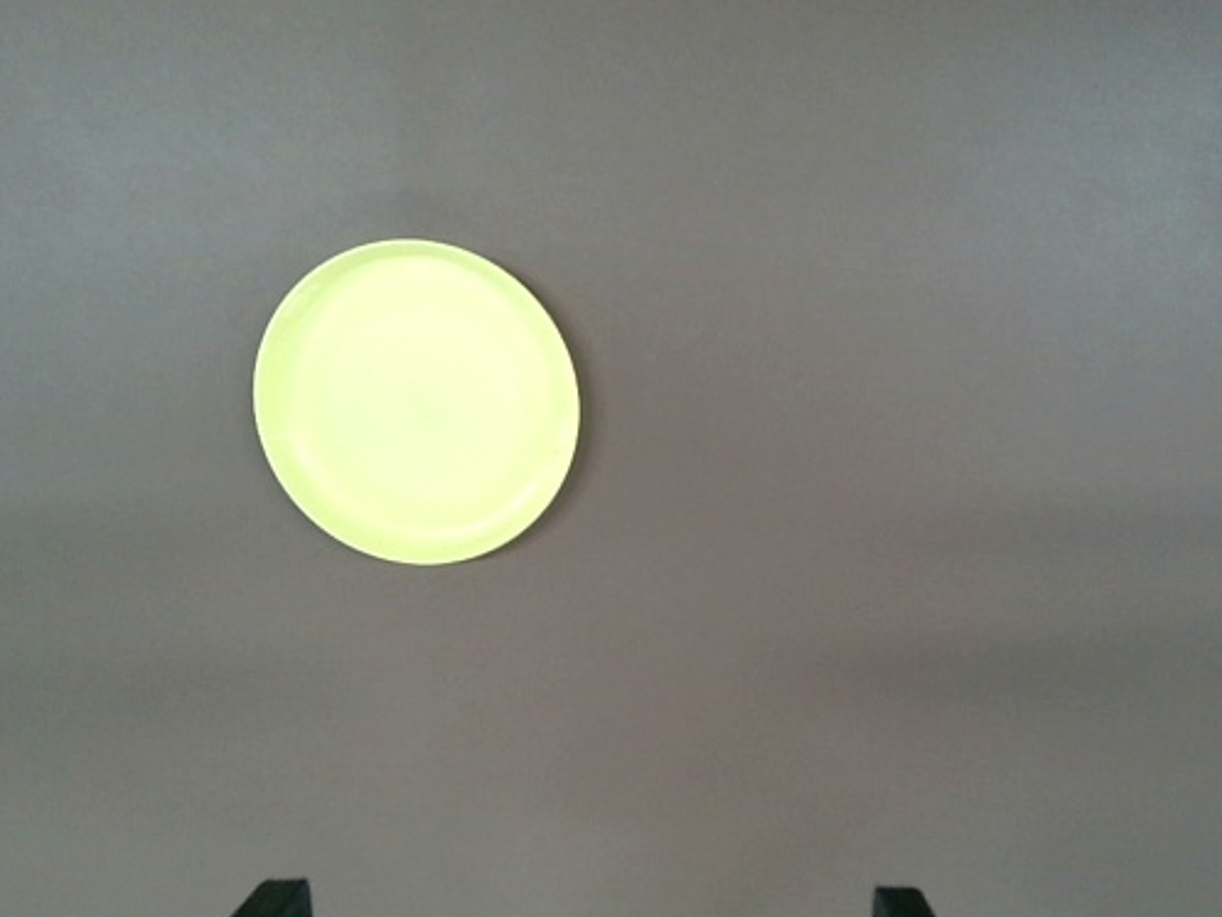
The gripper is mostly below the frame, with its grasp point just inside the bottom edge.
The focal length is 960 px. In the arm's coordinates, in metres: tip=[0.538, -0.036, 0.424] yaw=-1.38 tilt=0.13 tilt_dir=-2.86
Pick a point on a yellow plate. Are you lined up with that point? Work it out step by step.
Yellow plate: at (416, 382)
Going straight down, the gripper lands at: (631, 495)
Error right in the image ≈ -0.124 m
Error up in the image ≈ 0.070 m
Image right, in the arm's axes = (cos(yaw), sin(yaw)) = (cos(-1.38), sin(-1.38)) = (0.190, -0.982)
Image up, in the arm's axes = (-sin(yaw), cos(yaw)) = (0.982, 0.190)
Move = error right × image right + error up × image up = -0.124 × (0.190, -0.982) + 0.070 × (0.982, 0.190) = (0.045, 0.135) m
New position = tip + move = (0.538, -0.036) + (0.045, 0.135) = (0.583, 0.099) m
Distance to move = √(0.045² + 0.135²) = 0.142 m
Lined up (within 0.02 m)? 0.142 ≥ 0.02, so no
